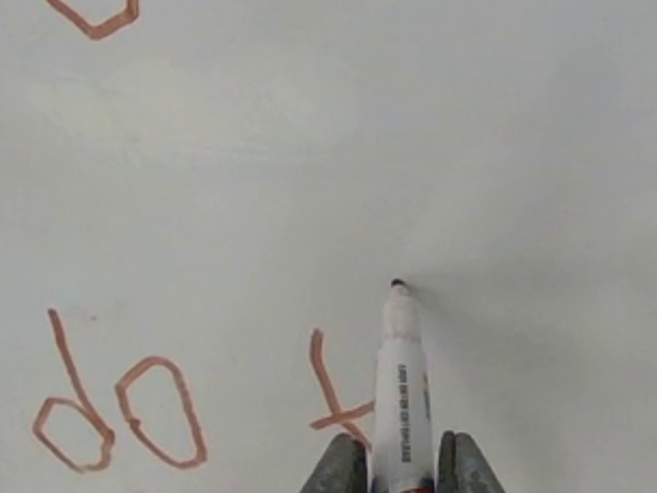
Input: In this picture, how far from the camera is the slim marker seen at (x=396, y=396), in cm?
Output: 15.0 centimetres
Input: Between the spot at (x=31, y=390) and the spot at (x=152, y=143), which is nearer the lens?
Output: the spot at (x=152, y=143)
Input: The spot at (x=135, y=331) — depth, in cm?
Output: 24.3 centimetres
Input: Camera distance of the spot at (x=444, y=42), in cm?
Output: 18.8 centimetres
Input: From this vantage point, how far off is the spot at (x=357, y=353), in cm?
Output: 23.0 centimetres
